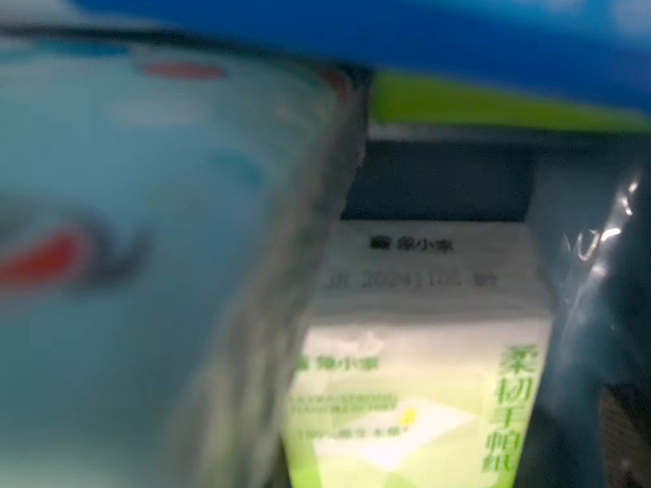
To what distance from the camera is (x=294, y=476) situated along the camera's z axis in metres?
0.095

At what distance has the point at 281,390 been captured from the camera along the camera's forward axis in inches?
2.83

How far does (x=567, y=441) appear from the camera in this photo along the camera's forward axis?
121mm

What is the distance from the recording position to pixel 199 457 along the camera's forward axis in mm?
40

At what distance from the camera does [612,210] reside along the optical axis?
0.282 feet

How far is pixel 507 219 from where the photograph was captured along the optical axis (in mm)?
92

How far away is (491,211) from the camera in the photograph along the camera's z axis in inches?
3.58

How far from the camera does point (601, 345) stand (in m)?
0.103

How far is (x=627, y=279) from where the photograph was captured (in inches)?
3.55
